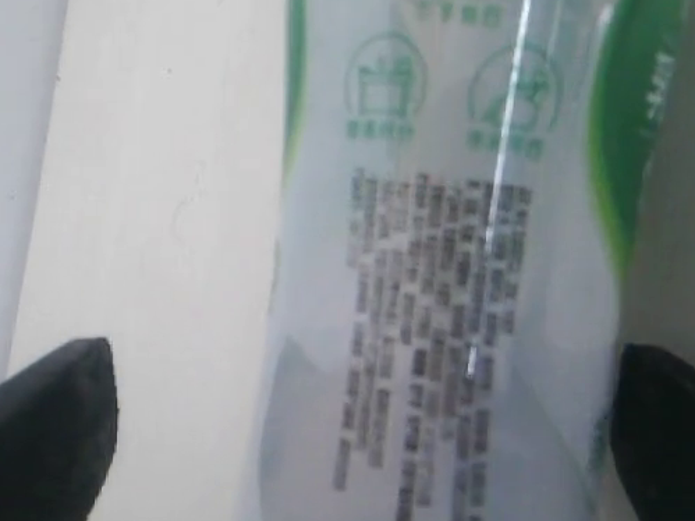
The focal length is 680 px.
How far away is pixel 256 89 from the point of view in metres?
0.188

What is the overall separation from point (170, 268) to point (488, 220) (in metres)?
0.144

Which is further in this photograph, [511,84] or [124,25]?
[124,25]

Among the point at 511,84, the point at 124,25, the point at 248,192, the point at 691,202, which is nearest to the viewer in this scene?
the point at 511,84

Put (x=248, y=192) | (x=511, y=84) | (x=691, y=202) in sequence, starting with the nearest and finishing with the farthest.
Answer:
(x=511, y=84) → (x=691, y=202) → (x=248, y=192)

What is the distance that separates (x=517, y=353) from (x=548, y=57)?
38 millimetres

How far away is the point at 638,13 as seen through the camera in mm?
87

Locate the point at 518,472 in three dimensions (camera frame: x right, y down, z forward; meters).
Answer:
(0.022, 0.028, 0.092)

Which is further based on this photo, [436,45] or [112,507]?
[112,507]

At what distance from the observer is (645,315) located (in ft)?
0.416

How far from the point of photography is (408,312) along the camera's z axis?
0.294 feet

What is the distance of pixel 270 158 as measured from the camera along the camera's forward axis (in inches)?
7.27

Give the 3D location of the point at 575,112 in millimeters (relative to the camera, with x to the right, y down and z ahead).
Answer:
(30, -19, 87)

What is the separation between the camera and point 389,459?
0.091 m

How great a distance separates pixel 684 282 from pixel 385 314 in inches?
2.52

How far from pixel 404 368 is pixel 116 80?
7.04 inches

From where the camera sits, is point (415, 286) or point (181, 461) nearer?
point (415, 286)

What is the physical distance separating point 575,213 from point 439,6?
3.2 centimetres

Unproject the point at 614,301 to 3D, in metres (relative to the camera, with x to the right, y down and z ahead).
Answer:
(0.038, 0.006, 0.097)

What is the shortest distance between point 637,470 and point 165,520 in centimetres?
14.7

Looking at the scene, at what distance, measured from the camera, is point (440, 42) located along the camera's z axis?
85 mm

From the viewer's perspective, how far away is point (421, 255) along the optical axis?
88 mm

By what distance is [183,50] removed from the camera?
20.7 centimetres
